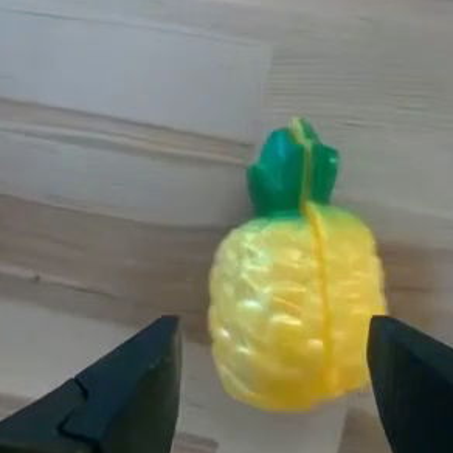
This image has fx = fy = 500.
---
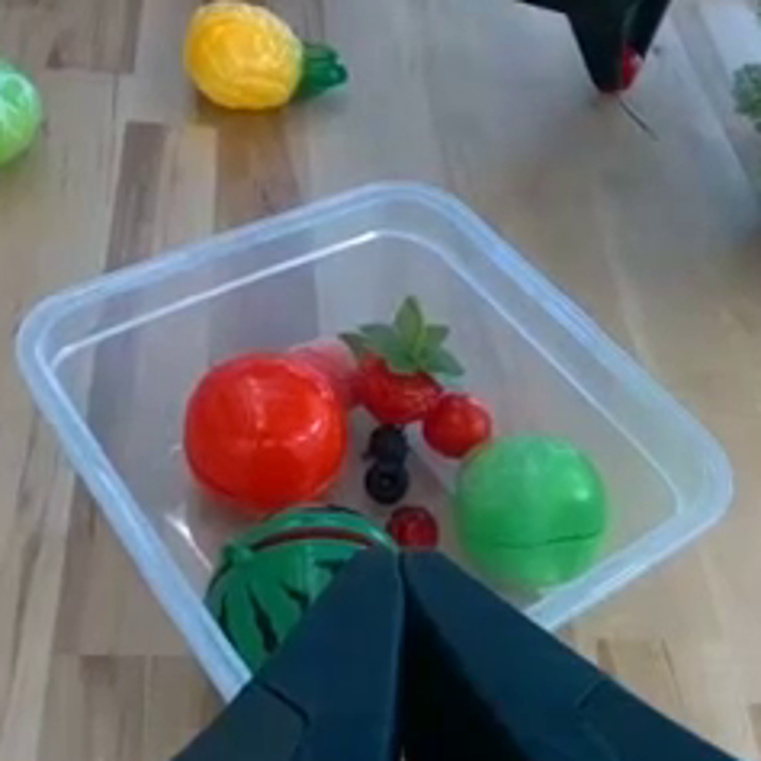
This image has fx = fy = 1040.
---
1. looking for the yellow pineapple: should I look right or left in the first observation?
right
